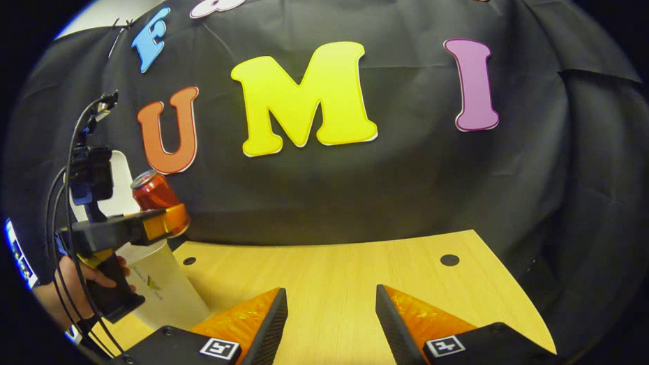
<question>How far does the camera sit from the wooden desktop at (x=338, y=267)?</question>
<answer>about 56.9 cm</answer>
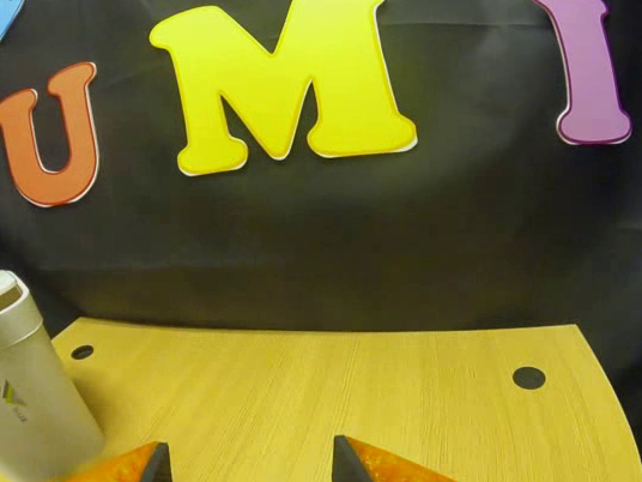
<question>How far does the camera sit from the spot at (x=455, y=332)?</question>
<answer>about 64.6 cm</answer>
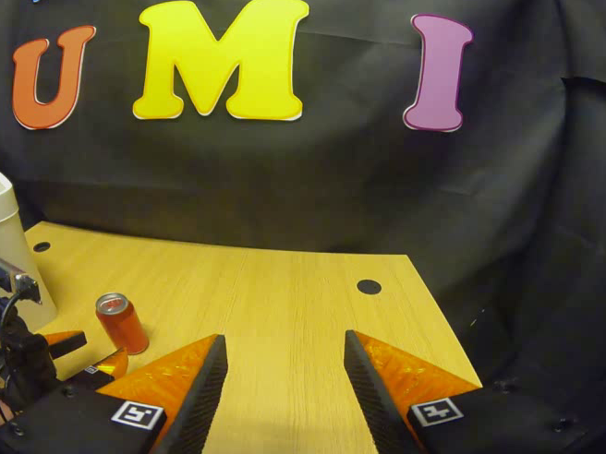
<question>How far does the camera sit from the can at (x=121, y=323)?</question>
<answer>about 33.8 cm</answer>
